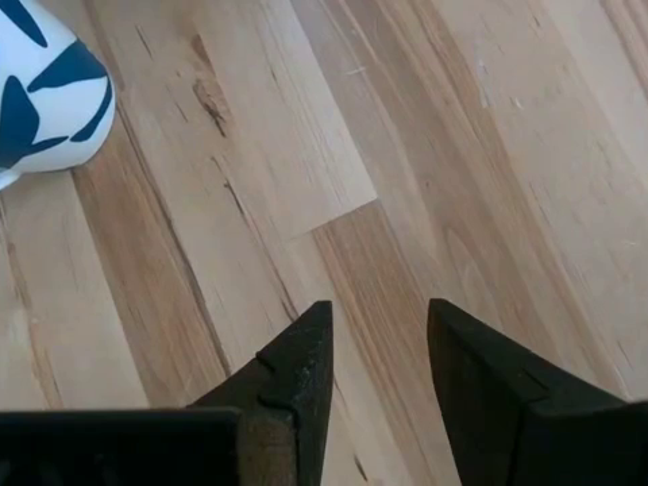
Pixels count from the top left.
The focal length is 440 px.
The lateral move that lines the hand up with the blue-patterned mug seen at [7, 96] is 0.13 meters left.
The distance between the lens and the blue-patterned mug seen at [7, 96] is 0.15 meters.
The TCP, moving up or down in the tool frame to center on the blue-patterned mug seen at [7, 96], needs to go 0.05 meters up.
